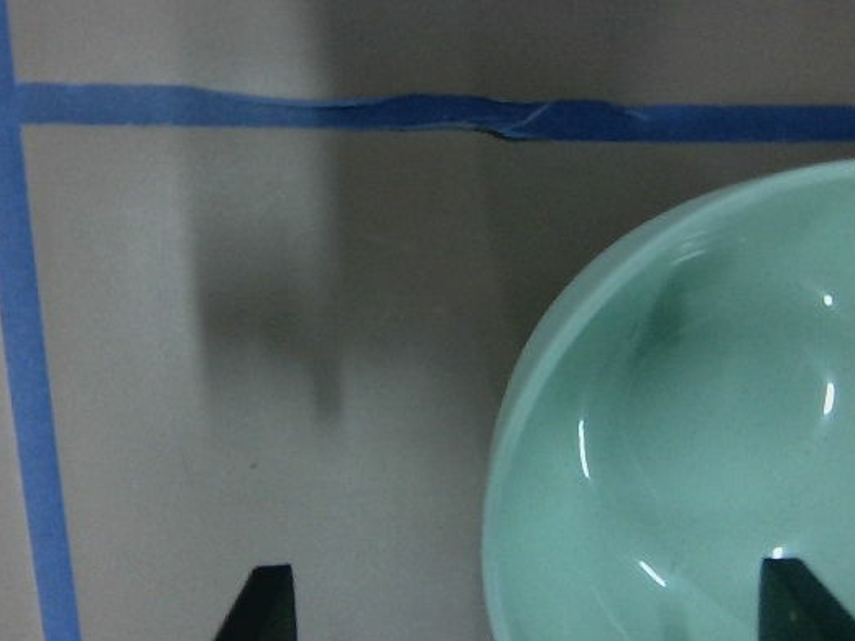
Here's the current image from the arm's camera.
Up or down relative to the camera picture to get the arm pointing at the green bowl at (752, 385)? -> Up.
Along the approach vector, what's the offset from the TCP to the green bowl? A rough figure will do. -> 0.06m.
To grab the green bowl, do I steer left or right? -> Right.
